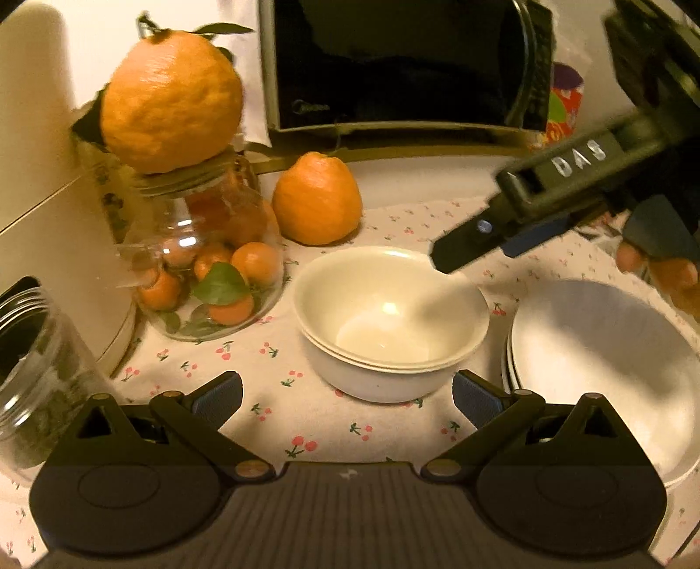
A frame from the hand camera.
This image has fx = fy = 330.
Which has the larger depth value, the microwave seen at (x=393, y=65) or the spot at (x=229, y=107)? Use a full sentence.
Of the microwave seen at (x=393, y=65) and the spot at (x=229, y=107), the one farther from the camera is the microwave seen at (x=393, y=65).
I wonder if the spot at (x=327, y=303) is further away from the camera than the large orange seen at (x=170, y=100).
yes
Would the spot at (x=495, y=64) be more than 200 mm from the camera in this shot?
yes
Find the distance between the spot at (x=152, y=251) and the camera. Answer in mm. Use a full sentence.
The spot at (x=152, y=251) is at a depth of 178 mm.
